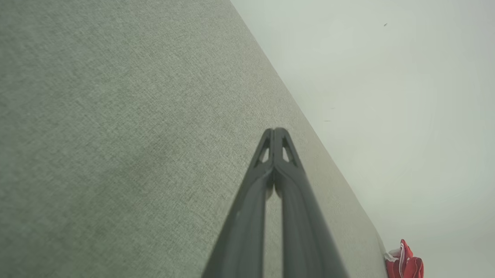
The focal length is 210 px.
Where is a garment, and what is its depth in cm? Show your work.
Location: (405, 262)
Endpoints: (385, 258), (420, 258)
Span in pixels = 420 − 385 = 35 px
Actual span ≈ 8.3 cm
Distance = focal length × actual span ÷ span in pixels = 210 × 8.3 ÷ 35 = 49.8 cm
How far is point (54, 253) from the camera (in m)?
0.098
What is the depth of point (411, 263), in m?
0.513
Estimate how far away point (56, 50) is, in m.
0.128
